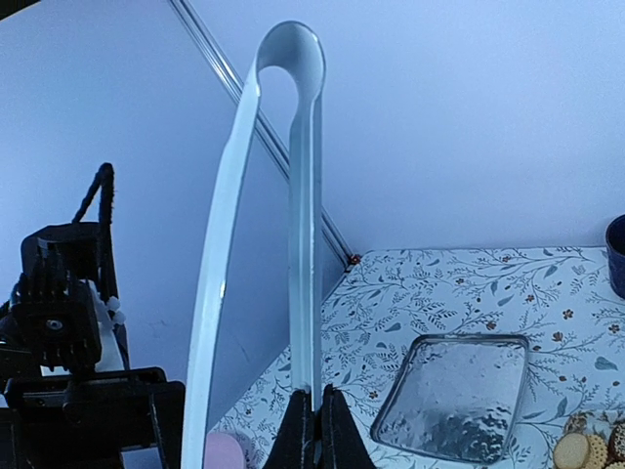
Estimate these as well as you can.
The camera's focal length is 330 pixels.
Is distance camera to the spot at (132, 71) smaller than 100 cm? yes
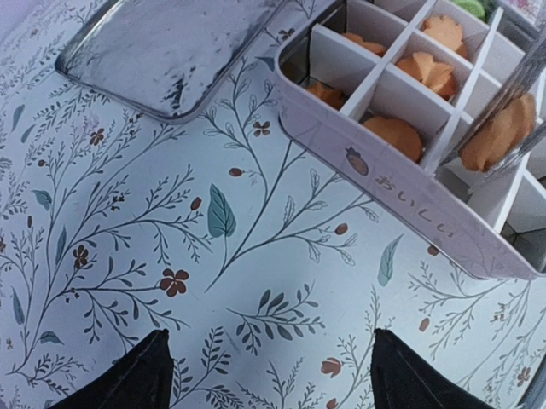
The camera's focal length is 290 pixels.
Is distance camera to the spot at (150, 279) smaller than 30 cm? yes
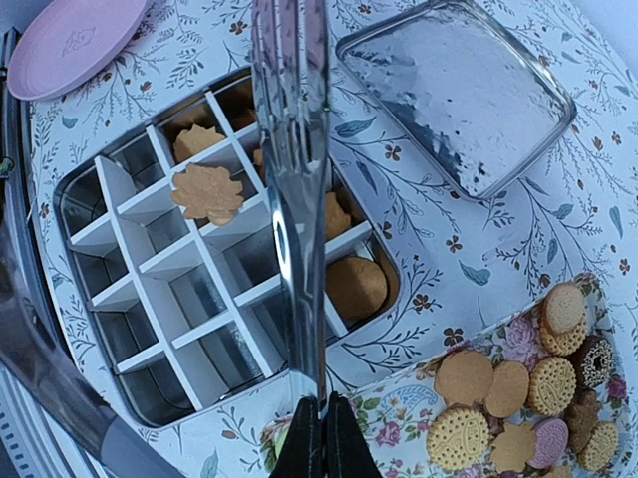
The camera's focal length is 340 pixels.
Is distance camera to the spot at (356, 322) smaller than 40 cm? yes
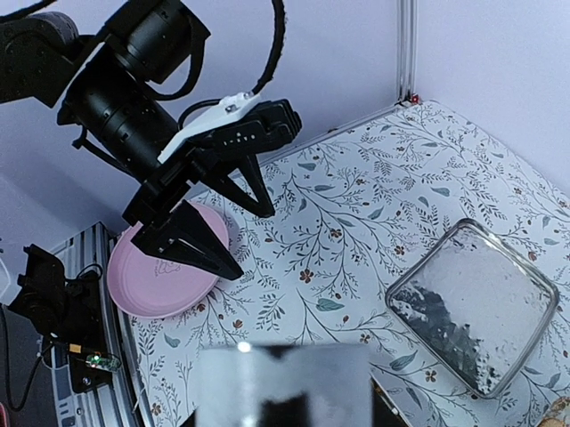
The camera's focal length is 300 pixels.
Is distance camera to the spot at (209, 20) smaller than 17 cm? no
